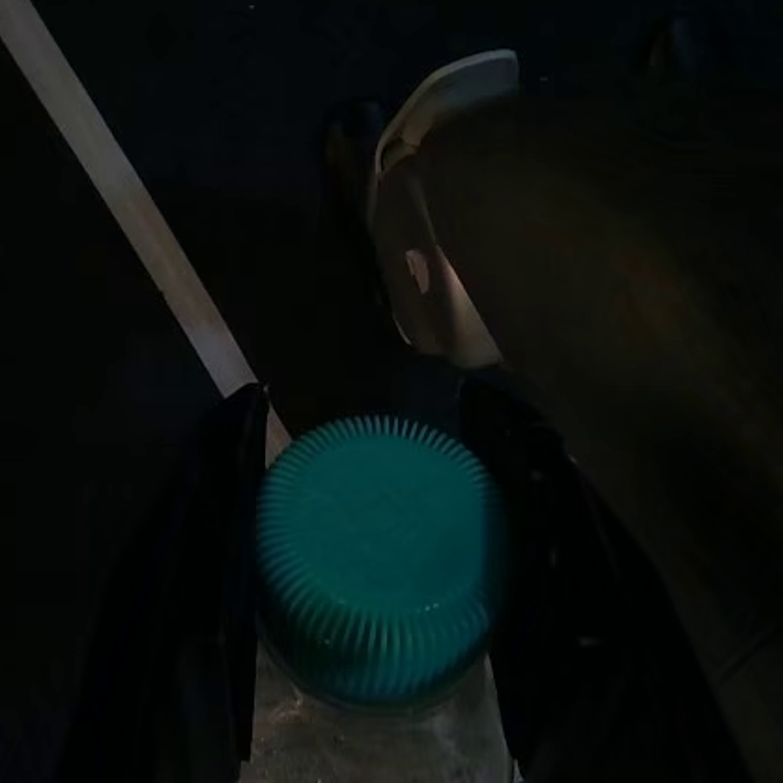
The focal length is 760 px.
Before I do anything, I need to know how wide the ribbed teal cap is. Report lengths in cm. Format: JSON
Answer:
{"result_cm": 2.6}
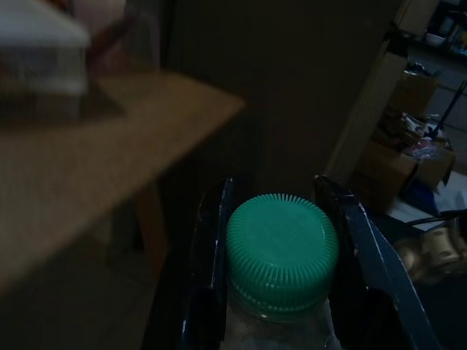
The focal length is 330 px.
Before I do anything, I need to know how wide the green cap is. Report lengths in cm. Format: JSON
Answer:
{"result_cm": 2.6}
